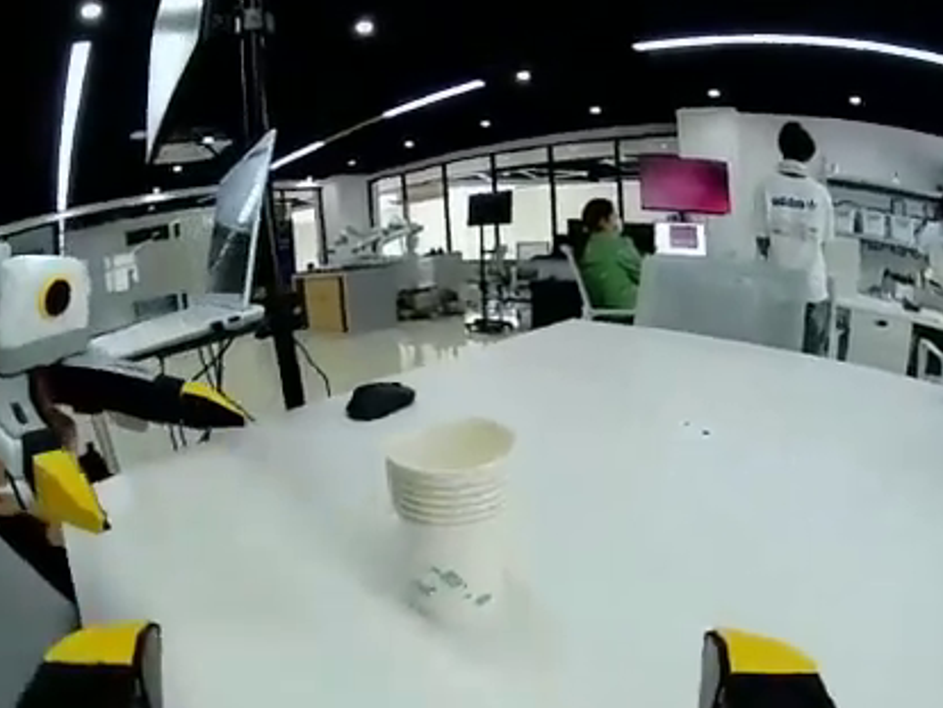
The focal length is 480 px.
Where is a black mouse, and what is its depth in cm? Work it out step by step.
Position in the image: (376, 399)
Edges: (349, 401), (413, 401)
Size in pixels = 413 − 349 = 64 px
Actual size ≈ 8.7 cm
Depth = focal length × actual size ÷ size in pixels = 480 × 8.7 ÷ 64 = 65.2 cm
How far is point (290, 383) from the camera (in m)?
0.794
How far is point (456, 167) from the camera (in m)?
5.512
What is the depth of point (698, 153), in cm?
374.2
